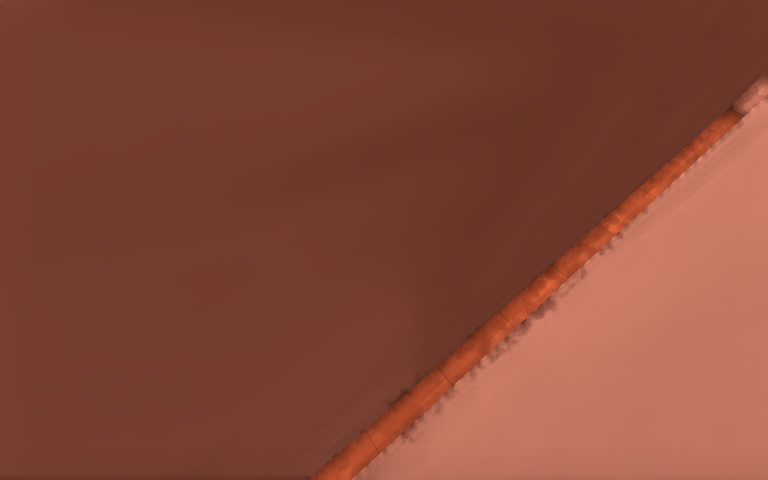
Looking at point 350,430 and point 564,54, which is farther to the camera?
point 350,430

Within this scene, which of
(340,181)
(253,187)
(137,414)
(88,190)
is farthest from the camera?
(137,414)

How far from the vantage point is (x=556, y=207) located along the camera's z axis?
446mm

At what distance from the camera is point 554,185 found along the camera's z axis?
0.339 metres

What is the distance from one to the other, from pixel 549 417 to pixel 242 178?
11.1 centimetres

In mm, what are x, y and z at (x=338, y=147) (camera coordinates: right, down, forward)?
(-16, -32, 100)

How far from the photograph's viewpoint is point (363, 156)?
111 mm

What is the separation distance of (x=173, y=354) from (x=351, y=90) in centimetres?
12.6

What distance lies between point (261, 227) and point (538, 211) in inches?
14.79

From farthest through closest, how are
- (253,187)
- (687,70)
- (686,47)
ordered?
(687,70)
(686,47)
(253,187)

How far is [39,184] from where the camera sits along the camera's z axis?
5.9 centimetres

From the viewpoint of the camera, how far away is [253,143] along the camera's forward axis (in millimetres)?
81

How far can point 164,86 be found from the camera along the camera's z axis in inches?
2.39

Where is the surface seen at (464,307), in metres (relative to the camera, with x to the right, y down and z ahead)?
(0.157, 0.132, 0.562)

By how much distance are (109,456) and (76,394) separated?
7.1cm

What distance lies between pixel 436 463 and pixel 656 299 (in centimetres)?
12.4

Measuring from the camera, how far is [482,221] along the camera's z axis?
0.260 m

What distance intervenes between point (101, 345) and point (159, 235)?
48 millimetres

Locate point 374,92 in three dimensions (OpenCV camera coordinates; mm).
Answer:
(-3, -48, 94)

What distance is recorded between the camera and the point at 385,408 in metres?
1.077

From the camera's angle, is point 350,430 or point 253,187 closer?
point 253,187

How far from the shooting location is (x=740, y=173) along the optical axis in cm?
17.4

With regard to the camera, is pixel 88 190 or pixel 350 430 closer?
pixel 88 190
